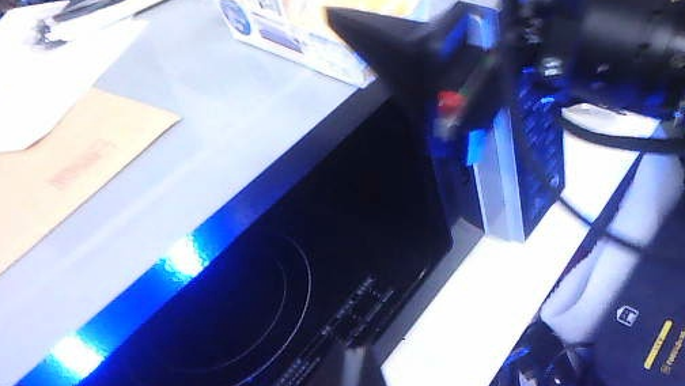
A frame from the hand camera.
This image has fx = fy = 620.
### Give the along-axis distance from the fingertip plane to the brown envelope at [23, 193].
About 19.9 centimeters

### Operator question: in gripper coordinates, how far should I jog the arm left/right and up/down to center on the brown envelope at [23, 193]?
Left: 19.9 centimeters; down: 12.0 centimeters

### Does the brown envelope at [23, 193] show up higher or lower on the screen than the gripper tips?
Higher

